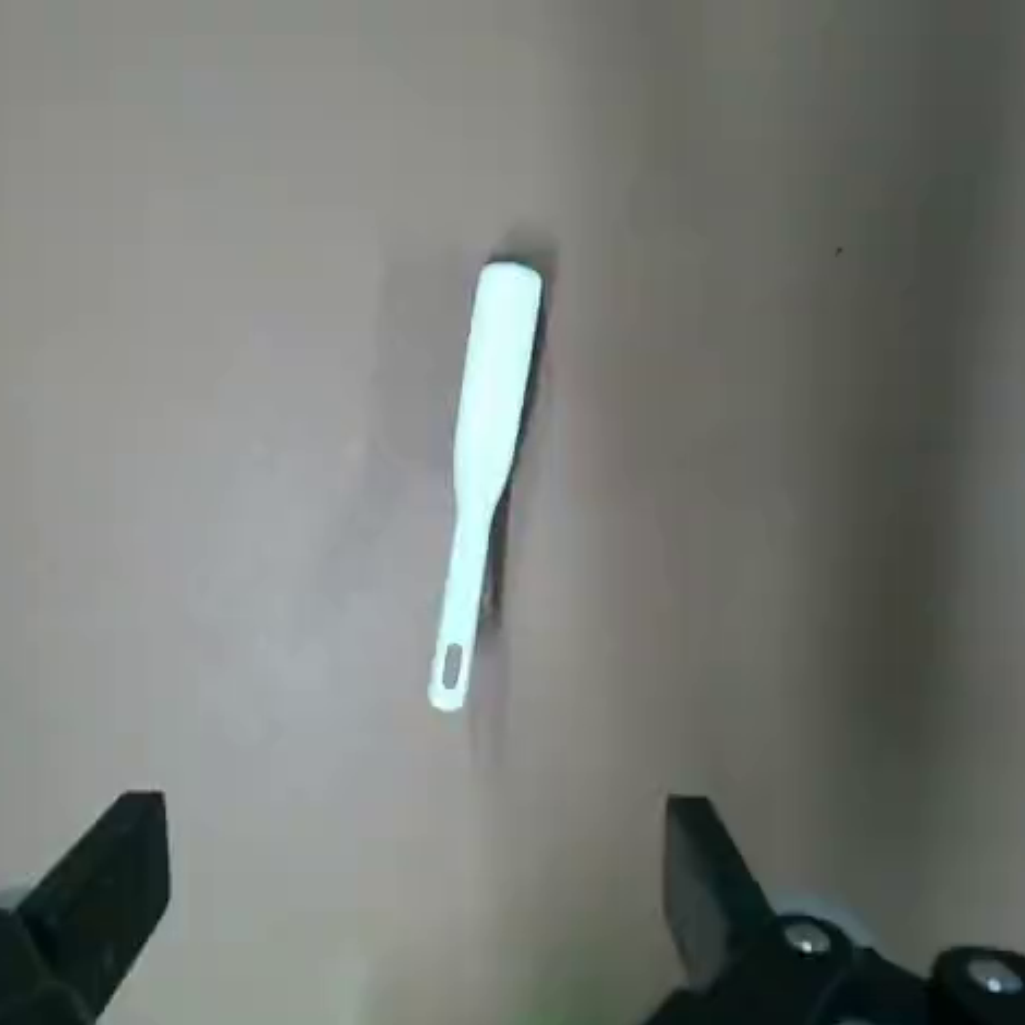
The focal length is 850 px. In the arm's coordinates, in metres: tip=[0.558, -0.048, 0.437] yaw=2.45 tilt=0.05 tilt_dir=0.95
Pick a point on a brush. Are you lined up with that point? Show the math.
Brush: at (483, 474)
Going straight down, the gripper lands at: (461, 508)
Gap right in the picture ~ 0.014 m
Gap up in the picture ~ 0.021 m
Picture right, in the arm's axes = (cos(yaw), sin(yaw)) = (cos(2.45), sin(2.45)) = (-0.770, 0.638)
Picture up, in the arm's axes = (-sin(yaw), cos(yaw)) = (-0.638, -0.770)
Move = gap right * picture right + gap up * picture up = 0.014 * (-0.770, 0.638) + 0.021 * (-0.638, -0.770) = (-0.024, -0.007) m
Target = tip + move = (0.558, -0.048) + (-0.024, -0.007) = (0.534, -0.055) m
Length of the move = sqrt((-0.024)**2 + (-0.007)**2) = 0.025 m
Lined up (within 0.02 m)? 0.025 >= 0.02, so no
